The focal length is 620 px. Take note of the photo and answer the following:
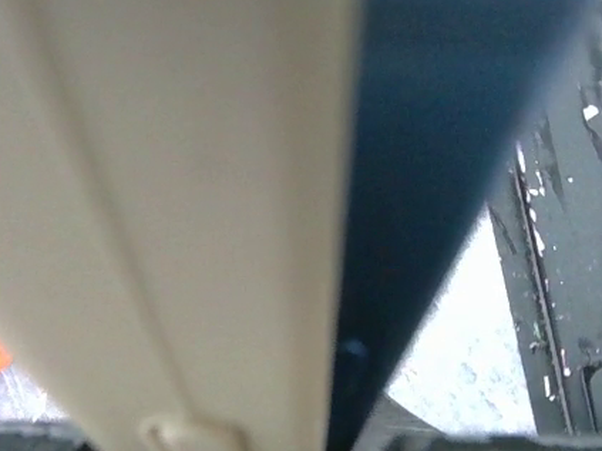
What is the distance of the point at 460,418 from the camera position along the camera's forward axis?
38.4cm

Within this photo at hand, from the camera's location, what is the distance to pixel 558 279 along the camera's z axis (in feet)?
1.20

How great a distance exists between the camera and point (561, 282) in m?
0.36

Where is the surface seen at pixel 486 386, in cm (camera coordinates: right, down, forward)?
(11.1, 9.7, 38.0)

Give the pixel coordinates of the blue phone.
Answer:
[460, 84]

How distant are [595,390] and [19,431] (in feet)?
1.28

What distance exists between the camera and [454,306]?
0.38 metres

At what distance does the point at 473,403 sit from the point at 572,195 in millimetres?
137

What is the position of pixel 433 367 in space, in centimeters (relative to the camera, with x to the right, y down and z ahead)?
(8.0, 8.7, 38.2)

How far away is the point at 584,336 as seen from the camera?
36.8 cm

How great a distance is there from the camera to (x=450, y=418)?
0.39 metres

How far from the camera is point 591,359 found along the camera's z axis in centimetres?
36.6

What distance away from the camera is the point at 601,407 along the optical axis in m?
0.36
